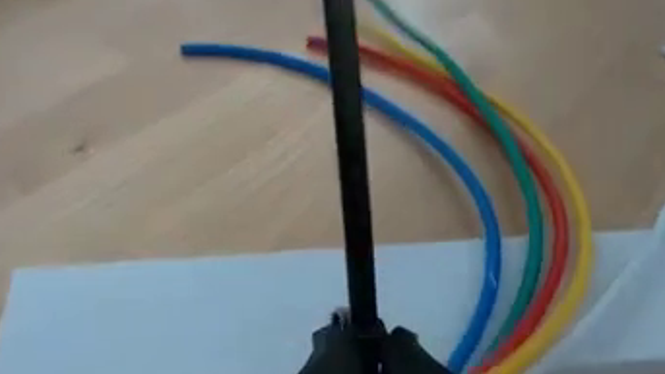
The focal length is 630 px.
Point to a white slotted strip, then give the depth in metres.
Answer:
[177, 332], 0.184 metres

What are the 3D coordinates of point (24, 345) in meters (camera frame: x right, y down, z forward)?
(-0.090, 0.046, 0.177)

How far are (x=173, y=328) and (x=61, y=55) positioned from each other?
0.174m

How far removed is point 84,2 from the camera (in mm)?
337

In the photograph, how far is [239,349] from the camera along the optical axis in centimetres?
18.0

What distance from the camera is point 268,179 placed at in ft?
0.782

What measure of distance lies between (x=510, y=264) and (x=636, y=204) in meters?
0.063

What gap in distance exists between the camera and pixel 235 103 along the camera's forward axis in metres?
0.275

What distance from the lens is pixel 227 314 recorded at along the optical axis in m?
0.189

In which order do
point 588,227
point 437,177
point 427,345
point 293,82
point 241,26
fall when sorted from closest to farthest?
point 427,345 < point 588,227 < point 437,177 < point 293,82 < point 241,26

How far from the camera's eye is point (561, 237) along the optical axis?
0.713 ft

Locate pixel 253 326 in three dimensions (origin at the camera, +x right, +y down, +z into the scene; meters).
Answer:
(-0.024, 0.042, 0.186)

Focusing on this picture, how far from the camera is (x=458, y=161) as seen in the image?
24.4 centimetres

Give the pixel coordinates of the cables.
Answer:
(530,208)

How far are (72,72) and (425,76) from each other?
16.0 centimetres

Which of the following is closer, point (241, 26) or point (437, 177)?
point (437, 177)

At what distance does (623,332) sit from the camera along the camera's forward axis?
190 millimetres

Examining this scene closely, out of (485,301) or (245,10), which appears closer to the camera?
(485,301)

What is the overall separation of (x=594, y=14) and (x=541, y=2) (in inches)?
1.10

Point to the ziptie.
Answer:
(344,132)
